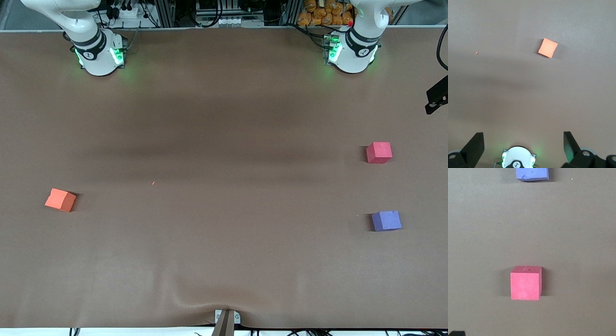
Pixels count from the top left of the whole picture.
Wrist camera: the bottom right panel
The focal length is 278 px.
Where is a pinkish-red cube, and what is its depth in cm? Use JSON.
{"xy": [526, 282], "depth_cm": 57.8}
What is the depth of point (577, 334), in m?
0.656
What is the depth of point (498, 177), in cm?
60.3
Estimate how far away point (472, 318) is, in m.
0.652
